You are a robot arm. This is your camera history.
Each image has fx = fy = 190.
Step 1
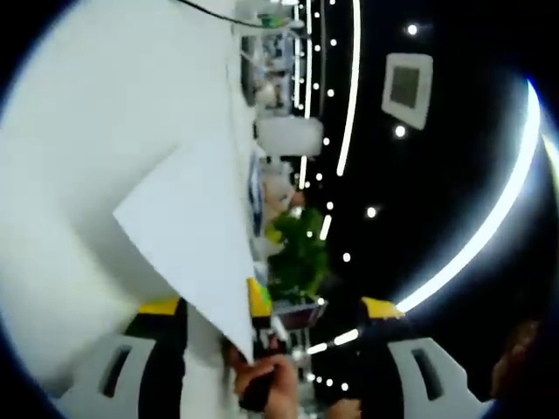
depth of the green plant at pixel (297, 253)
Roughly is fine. 2 ft
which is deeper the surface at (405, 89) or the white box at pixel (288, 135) The white box at pixel (288, 135)
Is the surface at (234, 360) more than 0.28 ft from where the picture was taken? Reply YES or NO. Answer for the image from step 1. YES
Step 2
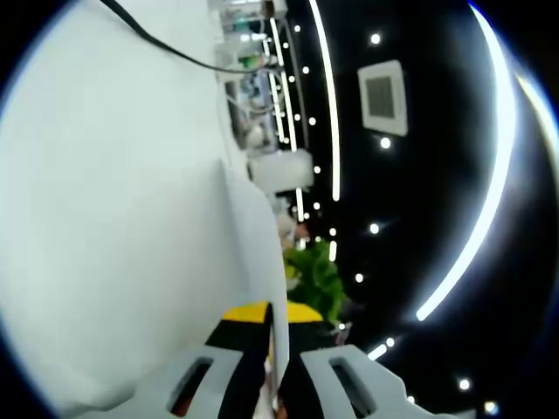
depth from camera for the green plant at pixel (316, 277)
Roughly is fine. 2 ft
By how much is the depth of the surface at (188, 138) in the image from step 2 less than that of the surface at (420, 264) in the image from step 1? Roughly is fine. 6 ft
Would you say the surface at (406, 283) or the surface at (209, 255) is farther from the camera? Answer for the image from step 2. The surface at (406, 283)
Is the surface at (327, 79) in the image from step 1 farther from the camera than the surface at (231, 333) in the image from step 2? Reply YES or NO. YES
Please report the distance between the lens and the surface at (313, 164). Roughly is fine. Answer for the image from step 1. 18 ft
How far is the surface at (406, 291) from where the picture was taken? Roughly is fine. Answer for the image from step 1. 7 ft
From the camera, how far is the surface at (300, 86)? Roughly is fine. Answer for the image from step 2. 14 ft
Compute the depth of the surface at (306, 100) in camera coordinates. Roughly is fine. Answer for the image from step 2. 15 ft
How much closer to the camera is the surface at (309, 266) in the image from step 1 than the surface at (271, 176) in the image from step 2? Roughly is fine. 15 ft
